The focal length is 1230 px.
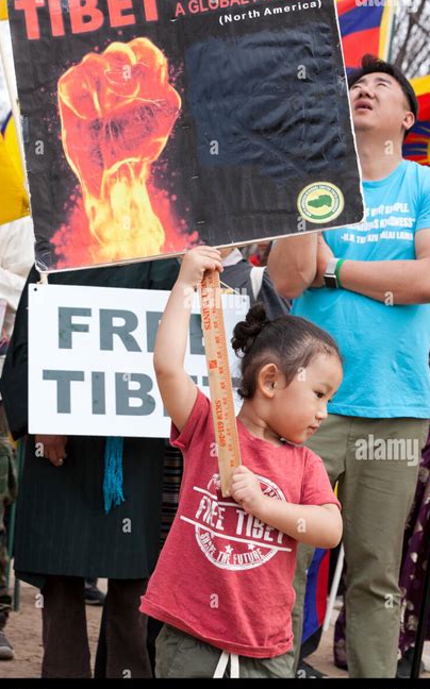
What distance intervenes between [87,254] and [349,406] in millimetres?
1153

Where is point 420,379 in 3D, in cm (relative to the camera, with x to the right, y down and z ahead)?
(69, 12, 413)

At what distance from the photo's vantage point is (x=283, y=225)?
3250 millimetres

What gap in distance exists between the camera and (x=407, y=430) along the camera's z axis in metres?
4.07

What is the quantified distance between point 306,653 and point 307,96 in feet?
8.92

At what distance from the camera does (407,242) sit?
4152 millimetres

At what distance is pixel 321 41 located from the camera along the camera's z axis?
131 inches

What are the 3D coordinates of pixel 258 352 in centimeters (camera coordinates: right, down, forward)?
(11, 2, 315)

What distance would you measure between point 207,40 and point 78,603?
1.93m

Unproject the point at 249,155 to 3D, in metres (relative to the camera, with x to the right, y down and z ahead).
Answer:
(0.09, -0.51, 3.31)

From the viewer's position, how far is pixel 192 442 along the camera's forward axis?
10.2ft

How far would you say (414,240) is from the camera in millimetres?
4144

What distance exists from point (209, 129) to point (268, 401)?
79 centimetres

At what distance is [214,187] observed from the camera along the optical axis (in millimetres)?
3303

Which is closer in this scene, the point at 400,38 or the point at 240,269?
the point at 240,269

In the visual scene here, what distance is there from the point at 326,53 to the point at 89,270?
1.34 metres

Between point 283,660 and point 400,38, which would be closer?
point 283,660

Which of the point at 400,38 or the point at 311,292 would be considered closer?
the point at 311,292

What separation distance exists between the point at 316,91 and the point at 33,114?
2.60ft

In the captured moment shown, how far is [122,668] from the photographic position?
4.18 m

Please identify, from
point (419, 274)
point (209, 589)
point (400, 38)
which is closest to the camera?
point (209, 589)

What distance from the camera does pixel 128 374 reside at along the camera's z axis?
160 inches

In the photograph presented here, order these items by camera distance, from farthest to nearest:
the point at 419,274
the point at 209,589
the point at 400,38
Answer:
the point at 400,38, the point at 419,274, the point at 209,589
